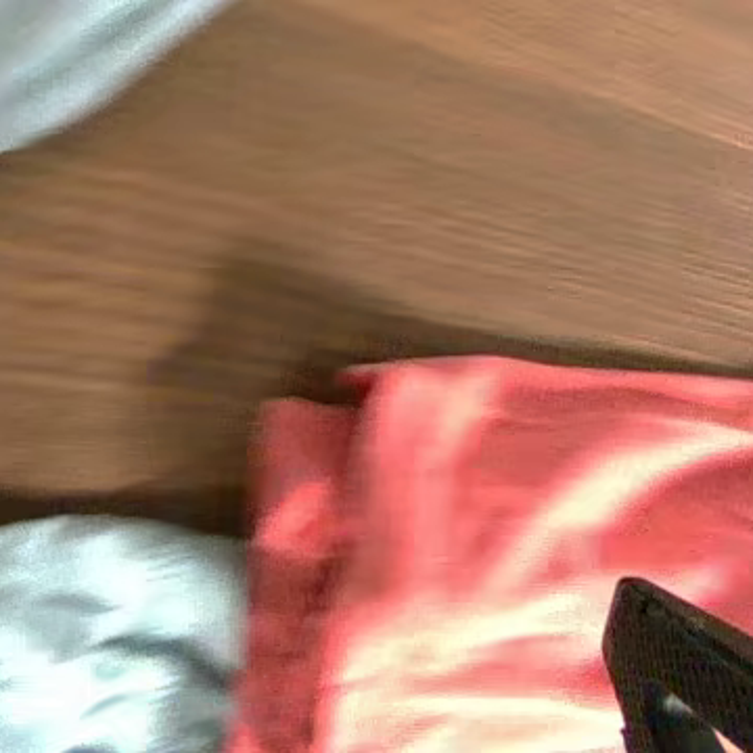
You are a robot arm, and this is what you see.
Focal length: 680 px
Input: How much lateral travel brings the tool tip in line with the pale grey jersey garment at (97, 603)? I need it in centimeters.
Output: 4.1 centimetres left, approximately.
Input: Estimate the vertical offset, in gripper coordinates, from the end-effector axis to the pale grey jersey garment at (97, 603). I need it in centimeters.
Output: Move 4.2 centimetres down.
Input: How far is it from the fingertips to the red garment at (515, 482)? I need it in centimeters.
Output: Roughly 9.2 centimetres.
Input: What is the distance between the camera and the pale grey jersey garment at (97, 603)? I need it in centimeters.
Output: I'd estimate 15.4 centimetres.
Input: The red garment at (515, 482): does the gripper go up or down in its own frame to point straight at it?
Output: Go down.
